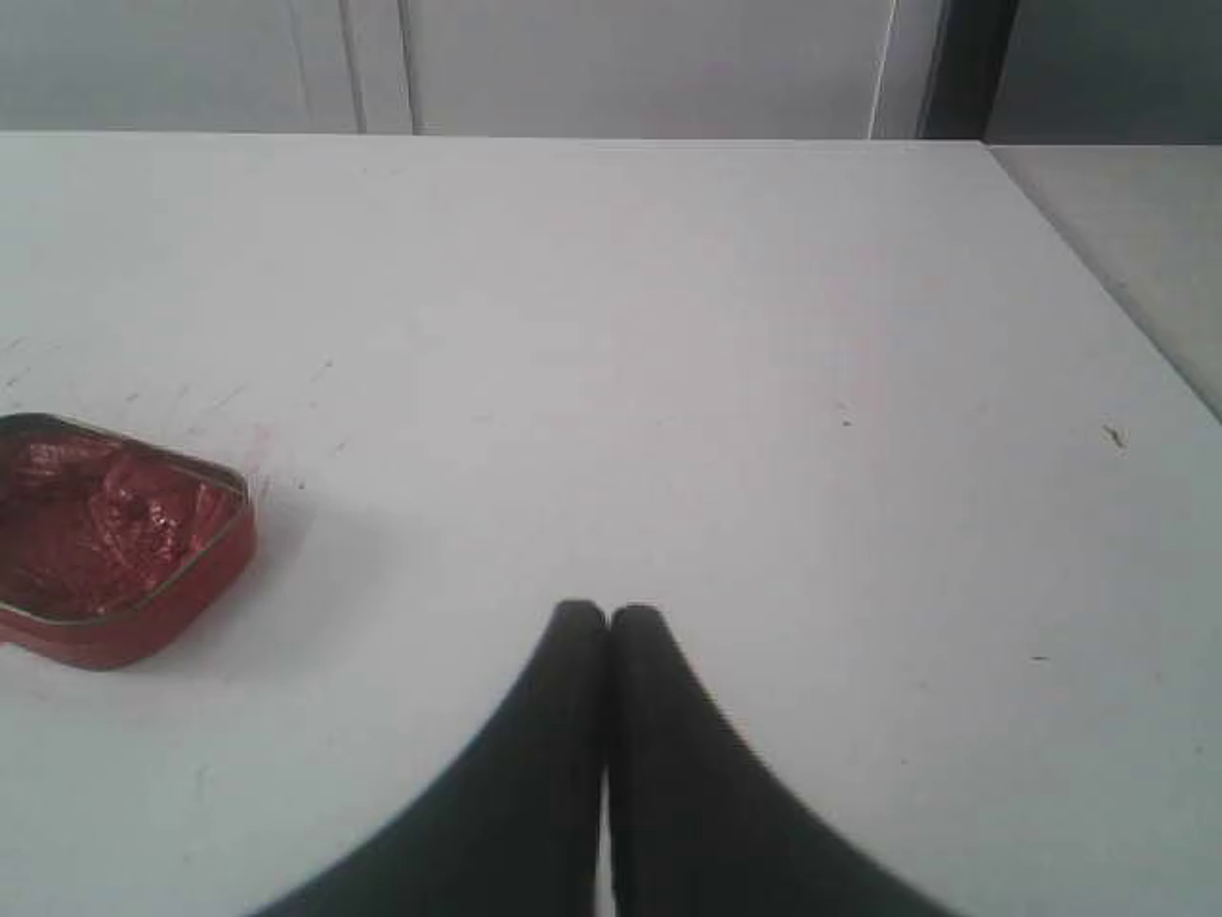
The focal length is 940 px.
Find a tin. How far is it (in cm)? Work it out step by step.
Location: (105, 541)
Edges: (127, 436), (127, 663)
Span in pixels = 663 - 436 = 227 px
Physical span: about 5.6 cm
Depth = focal length * physical span / span in pixels = 940 * 5.6 / 227 = 23.2 cm
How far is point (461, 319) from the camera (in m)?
0.345
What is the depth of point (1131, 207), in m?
0.428
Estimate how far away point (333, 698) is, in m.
0.211
